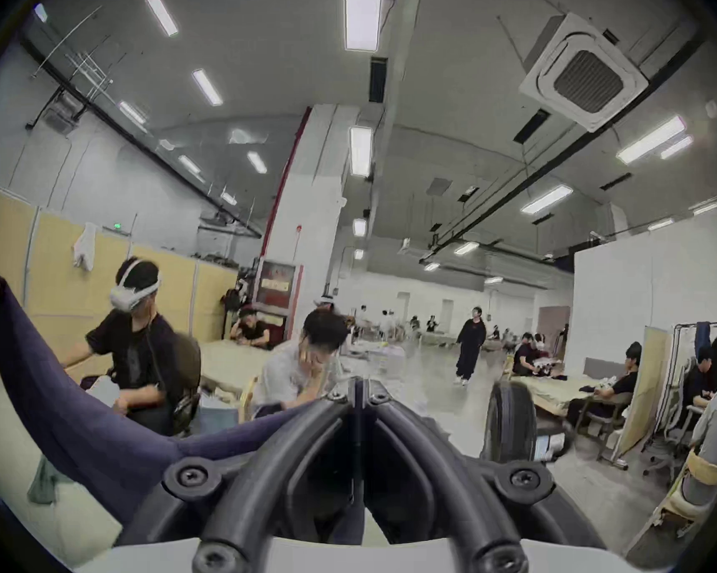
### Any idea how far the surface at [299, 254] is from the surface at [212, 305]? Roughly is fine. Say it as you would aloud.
five feet

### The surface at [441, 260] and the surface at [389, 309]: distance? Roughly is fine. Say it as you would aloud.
nine feet

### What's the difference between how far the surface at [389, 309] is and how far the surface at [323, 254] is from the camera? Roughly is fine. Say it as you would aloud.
seventeen feet

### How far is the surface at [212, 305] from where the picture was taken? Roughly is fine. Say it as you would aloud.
nine feet

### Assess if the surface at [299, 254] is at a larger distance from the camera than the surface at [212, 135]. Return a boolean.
false

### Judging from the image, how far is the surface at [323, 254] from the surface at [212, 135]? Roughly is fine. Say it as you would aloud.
sixteen feet

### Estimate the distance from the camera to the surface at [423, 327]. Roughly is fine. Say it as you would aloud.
twenty-nine feet

